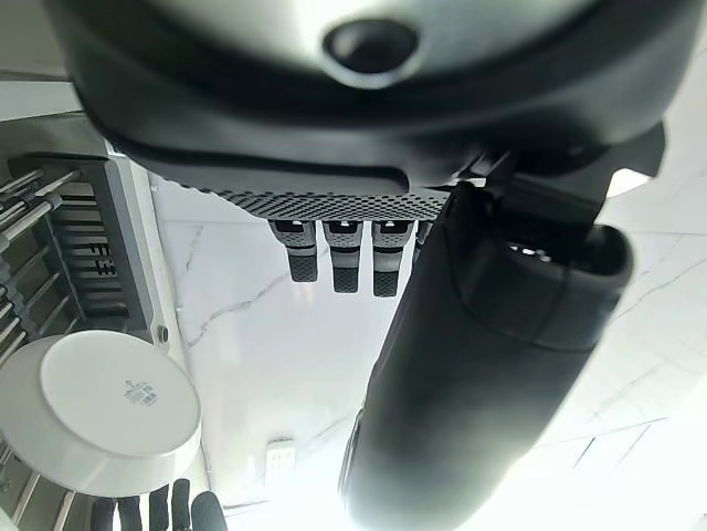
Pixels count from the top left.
How far does the camera sit from the point at x=61, y=456? around 26.2 centimetres
How distant is the point at x=61, y=456 from the point at x=624, y=303? around 104.9 centimetres
Not the pixel distance, the real one: how far is the point at x=39, y=346 from the point at x=391, y=461? around 36.9 centimetres
Depth estimate for the point at x=39, y=346, please. around 29.8 centimetres
Which would the camera see as farther away: the point at x=624, y=303 or the point at x=166, y=292? the point at x=624, y=303
what is distance of the point at x=379, y=195 to the camera around 7.8 centimetres
